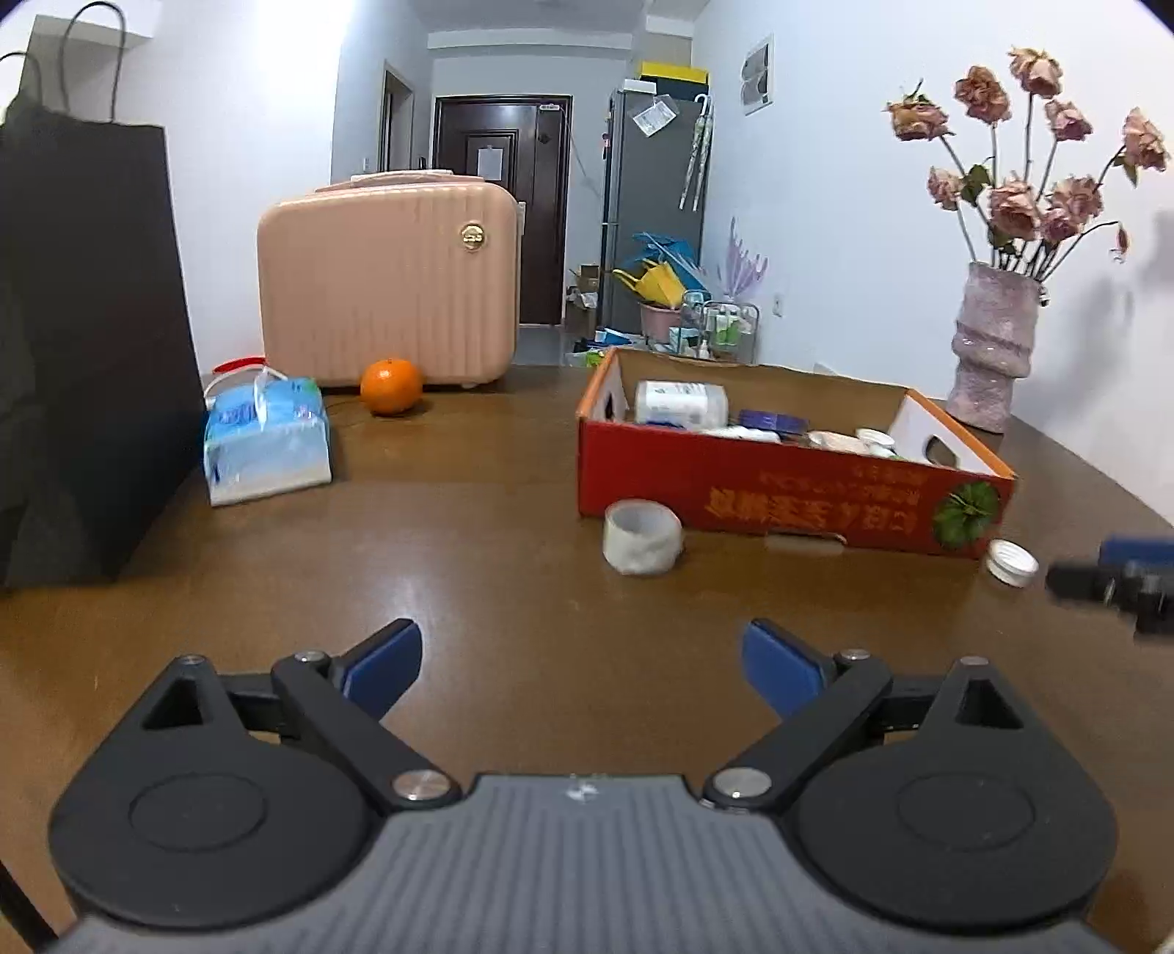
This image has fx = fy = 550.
Prompt: the tape roll near x=642, y=531 how wide
Measure in cm. Number only.
Response: 4.6

Prompt: Which object, the blue tissue pack near x=266, y=435 or the paper near x=491, y=157, has more distance to the camera?
Response: paper

